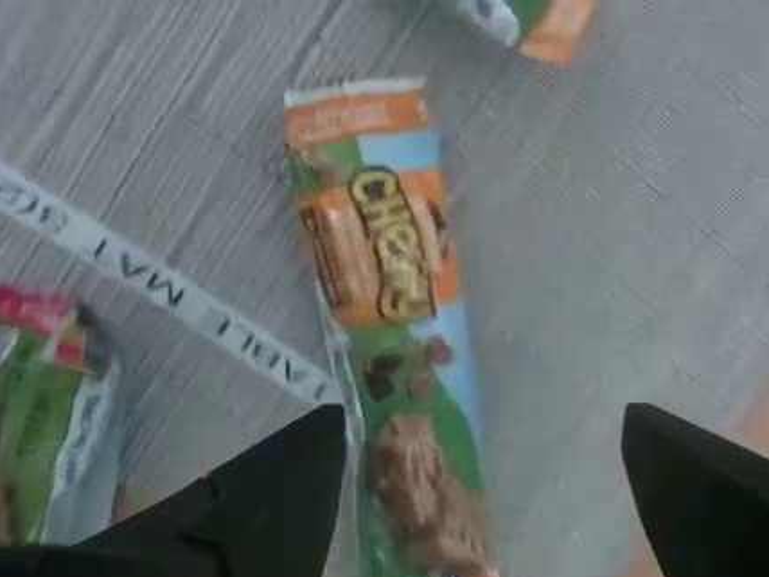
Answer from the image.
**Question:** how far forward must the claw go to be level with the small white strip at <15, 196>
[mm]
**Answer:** 31

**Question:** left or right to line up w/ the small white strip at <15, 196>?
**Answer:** left

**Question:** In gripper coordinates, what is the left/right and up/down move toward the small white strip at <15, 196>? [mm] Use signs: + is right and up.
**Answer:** (-100, 38)

